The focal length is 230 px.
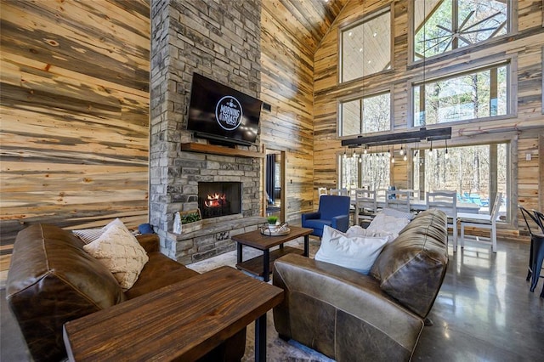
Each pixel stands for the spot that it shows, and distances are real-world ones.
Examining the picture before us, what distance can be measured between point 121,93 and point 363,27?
22.1 ft

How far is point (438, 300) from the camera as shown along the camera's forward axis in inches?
92.9

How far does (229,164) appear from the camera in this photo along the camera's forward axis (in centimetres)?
420

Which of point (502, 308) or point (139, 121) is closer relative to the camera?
point (502, 308)

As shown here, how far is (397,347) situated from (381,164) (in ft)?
19.3

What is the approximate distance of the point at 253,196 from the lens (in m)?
4.65

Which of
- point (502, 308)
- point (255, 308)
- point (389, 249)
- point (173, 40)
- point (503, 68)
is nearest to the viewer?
point (255, 308)

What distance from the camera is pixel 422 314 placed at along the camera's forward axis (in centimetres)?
124

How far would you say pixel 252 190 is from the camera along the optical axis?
462cm

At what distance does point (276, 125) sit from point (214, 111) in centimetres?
257

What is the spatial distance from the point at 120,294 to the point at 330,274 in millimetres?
1285

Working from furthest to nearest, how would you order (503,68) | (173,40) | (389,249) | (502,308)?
1. (503,68)
2. (173,40)
3. (502,308)
4. (389,249)

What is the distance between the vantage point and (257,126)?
179 inches

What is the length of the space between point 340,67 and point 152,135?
5971 mm

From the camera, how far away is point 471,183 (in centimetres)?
520

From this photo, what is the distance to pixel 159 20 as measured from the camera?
349 cm

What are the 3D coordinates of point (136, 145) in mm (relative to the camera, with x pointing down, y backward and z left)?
(-541, -3504, 2081)

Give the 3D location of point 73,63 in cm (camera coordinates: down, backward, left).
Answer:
(-150, -290, 252)

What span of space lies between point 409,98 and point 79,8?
6.66 m

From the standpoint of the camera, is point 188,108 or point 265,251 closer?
point 265,251

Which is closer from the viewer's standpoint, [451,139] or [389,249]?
[389,249]

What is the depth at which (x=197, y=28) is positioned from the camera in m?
3.66

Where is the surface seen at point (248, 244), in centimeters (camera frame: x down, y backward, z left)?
(75, -269, 28)
